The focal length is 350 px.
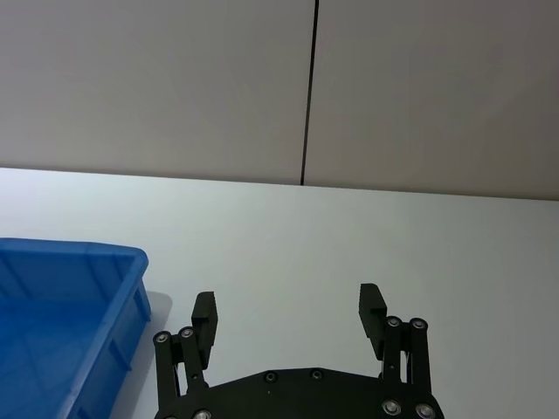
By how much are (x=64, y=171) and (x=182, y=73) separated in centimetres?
25.4

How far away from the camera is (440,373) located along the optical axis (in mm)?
290

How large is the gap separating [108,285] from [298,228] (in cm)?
21.5

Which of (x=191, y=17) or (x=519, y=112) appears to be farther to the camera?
(x=519, y=112)

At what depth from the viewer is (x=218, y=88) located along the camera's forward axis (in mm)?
422

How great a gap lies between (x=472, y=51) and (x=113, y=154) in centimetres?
47.3

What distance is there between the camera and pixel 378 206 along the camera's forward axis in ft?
1.50

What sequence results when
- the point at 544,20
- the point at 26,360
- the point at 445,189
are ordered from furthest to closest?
the point at 445,189, the point at 544,20, the point at 26,360

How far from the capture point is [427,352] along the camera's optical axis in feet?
0.46

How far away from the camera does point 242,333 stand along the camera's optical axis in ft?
1.02

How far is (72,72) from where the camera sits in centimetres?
42.5

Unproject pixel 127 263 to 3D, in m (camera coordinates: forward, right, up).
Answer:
(0.289, -0.126, -0.045)

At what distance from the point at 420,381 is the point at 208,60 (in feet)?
1.27

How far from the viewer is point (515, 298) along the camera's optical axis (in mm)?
351

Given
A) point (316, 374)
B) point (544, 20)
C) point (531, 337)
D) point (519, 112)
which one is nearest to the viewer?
point (316, 374)

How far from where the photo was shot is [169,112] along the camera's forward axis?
447 mm

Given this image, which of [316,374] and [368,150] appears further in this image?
[368,150]

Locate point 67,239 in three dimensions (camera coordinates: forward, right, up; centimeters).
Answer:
(39.7, -24.4, -3.5)

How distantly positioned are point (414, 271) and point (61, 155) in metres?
0.51

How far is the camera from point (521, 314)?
337 millimetres

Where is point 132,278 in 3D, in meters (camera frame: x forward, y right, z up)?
(0.267, -0.114, -0.053)

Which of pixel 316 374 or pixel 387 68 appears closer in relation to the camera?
pixel 316 374

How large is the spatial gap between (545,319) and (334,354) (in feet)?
0.71
